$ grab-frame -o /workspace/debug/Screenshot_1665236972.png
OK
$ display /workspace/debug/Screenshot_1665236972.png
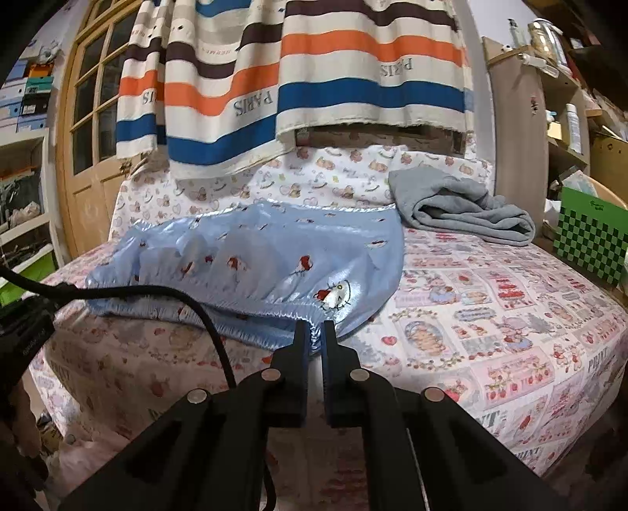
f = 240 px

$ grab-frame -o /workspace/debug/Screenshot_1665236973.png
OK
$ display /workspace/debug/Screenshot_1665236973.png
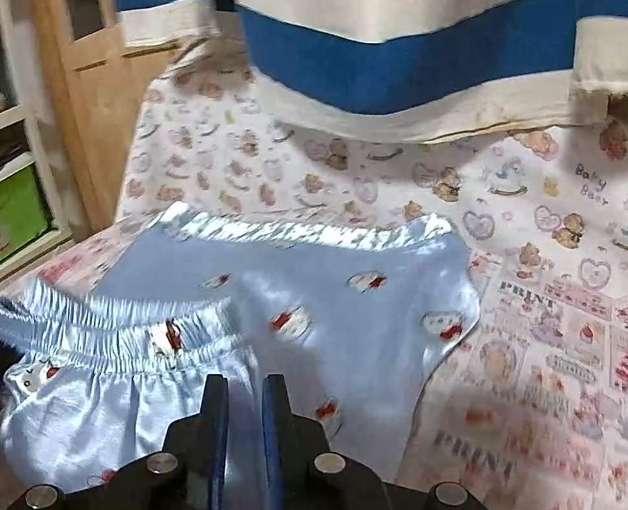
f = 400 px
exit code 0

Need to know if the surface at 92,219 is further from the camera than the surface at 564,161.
Yep.
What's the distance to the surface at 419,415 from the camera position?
Looks like 210 millimetres.
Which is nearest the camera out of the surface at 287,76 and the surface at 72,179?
That's the surface at 287,76.
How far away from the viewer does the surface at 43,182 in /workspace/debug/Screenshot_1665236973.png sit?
Approximately 1014 millimetres.
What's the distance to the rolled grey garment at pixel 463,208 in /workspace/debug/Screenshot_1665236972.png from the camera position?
Depth: 360 millimetres.
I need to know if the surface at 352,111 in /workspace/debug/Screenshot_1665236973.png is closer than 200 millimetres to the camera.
Nope.
